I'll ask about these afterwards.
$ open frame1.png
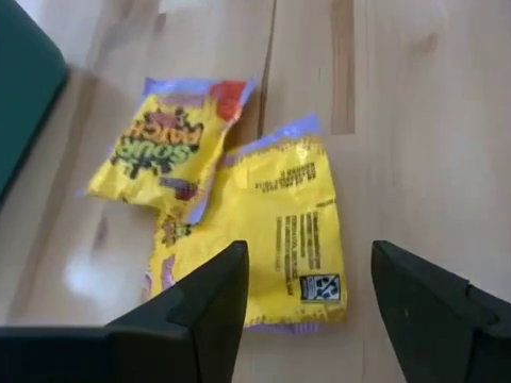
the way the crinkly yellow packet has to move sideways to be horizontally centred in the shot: right.
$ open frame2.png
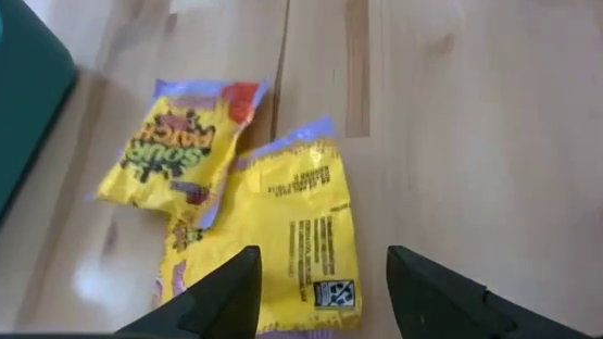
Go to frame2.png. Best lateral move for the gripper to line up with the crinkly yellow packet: left.
